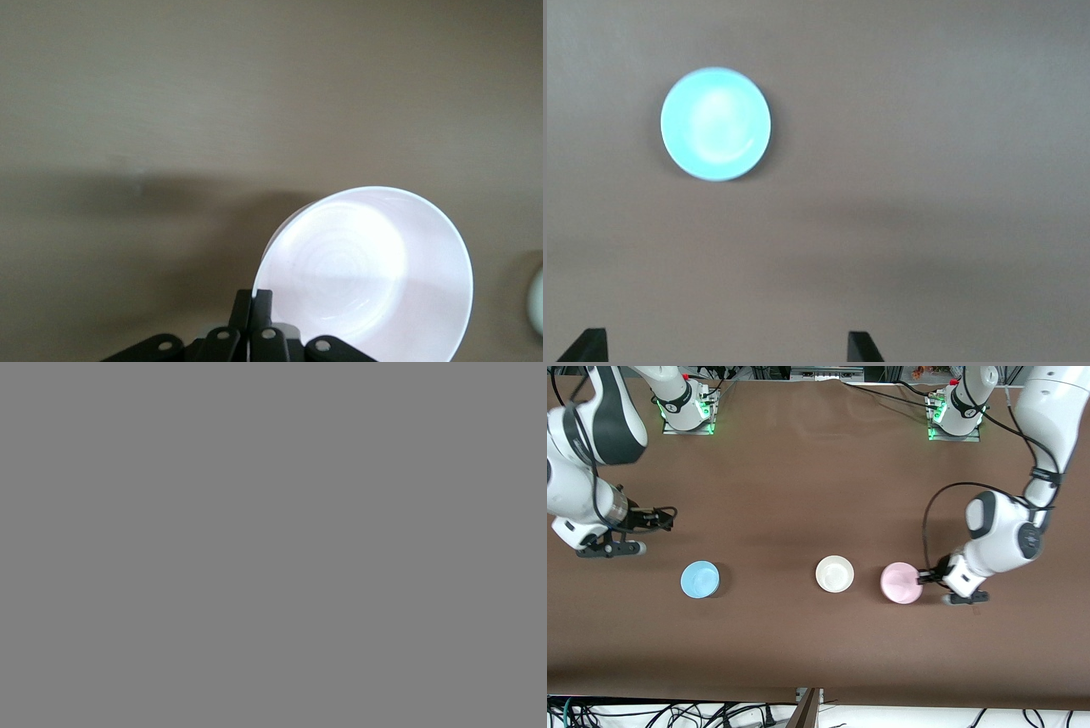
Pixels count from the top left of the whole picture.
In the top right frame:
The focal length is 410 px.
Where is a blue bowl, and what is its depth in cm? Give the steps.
Location: (716, 124)
Edge pixels: (716, 68), (716, 181)
Size in pixels = 181 - 68 = 113 px
Actual size ≈ 12.6 cm
Depth = focal length × actual size / size in pixels = 410 × 12.6 / 113 = 45.7 cm
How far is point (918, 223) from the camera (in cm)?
50.6
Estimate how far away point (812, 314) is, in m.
0.527
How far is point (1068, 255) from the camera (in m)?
0.512
